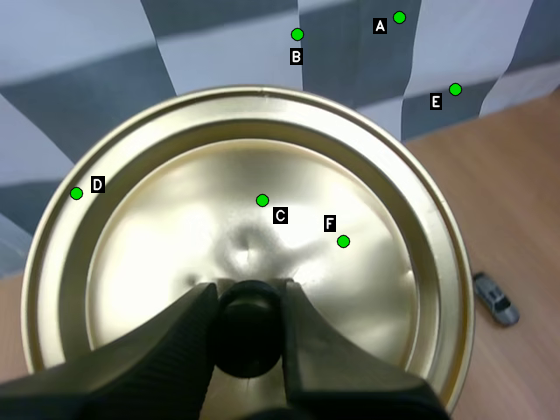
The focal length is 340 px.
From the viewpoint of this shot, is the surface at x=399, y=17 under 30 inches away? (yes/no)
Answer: yes
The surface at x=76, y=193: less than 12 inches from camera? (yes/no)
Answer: yes
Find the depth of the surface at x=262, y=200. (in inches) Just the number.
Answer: 5.9
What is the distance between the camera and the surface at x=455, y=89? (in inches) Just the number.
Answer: 20.3
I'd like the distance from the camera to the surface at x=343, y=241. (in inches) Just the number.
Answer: 5.9
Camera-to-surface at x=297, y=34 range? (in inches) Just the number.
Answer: 15.4
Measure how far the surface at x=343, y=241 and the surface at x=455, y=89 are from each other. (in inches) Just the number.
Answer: 18.7
